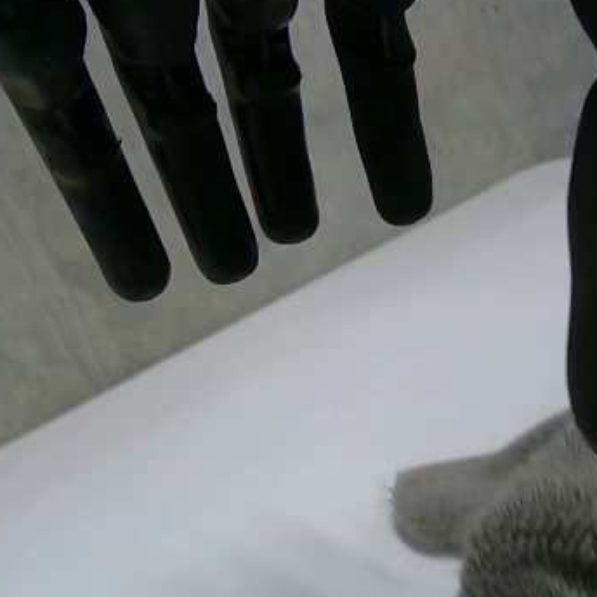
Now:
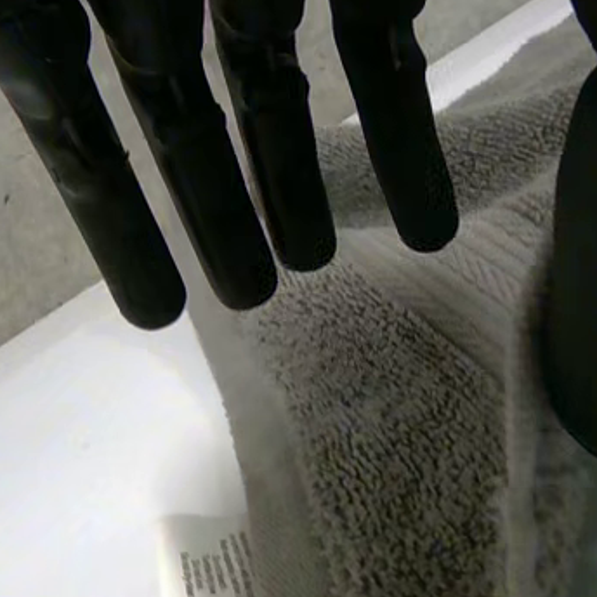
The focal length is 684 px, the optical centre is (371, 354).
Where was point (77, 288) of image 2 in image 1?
out of view
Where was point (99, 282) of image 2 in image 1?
out of view
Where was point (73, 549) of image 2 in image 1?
out of view
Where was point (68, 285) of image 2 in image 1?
out of view
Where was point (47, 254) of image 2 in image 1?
out of view
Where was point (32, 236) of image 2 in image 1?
out of view
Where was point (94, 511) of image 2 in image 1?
out of view
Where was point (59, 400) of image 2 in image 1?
out of view
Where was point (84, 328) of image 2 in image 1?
out of view
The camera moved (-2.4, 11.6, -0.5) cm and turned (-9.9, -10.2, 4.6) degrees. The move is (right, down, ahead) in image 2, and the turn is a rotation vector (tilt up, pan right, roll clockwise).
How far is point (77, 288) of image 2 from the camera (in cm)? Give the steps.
In image 1: out of view, so can't triangulate
Depth by eye: about 62.7 cm
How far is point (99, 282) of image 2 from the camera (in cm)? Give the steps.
In image 1: out of view, so can't triangulate
Depth by eye: about 62.2 cm
